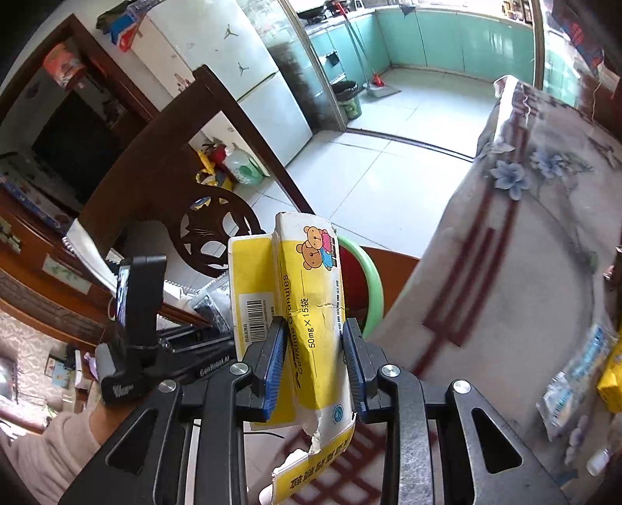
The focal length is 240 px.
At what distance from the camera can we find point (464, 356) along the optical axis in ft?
0.53

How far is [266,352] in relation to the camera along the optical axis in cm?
9.0

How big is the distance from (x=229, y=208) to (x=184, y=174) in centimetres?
11.1

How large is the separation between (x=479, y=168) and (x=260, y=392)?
32.8cm

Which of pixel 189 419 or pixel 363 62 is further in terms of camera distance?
pixel 363 62

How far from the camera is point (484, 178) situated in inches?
8.64

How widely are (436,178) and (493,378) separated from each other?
121.9cm

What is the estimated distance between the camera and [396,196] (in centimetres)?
115.0

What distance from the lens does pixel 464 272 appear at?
19.0cm

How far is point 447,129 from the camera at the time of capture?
4.013ft

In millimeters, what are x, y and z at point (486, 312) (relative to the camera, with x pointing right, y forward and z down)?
(154, 167, 44)

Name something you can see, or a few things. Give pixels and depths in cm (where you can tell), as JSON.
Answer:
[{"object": "tabletop", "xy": [505, 272], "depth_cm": 17.2}, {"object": "torn yellow medicine box", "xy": [307, 311], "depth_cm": 11.0}, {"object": "bin", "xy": [367, 288]}]

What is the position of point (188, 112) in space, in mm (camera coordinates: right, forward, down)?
(-211, 311, -255)

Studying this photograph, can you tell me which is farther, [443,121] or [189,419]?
[443,121]

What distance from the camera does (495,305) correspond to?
0.17 m

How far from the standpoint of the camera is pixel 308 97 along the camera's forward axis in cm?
145.9

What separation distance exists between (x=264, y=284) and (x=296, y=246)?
1.27 inches

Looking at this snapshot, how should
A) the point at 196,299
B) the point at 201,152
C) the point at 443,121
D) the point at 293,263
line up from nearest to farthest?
the point at 293,263 → the point at 196,299 → the point at 443,121 → the point at 201,152
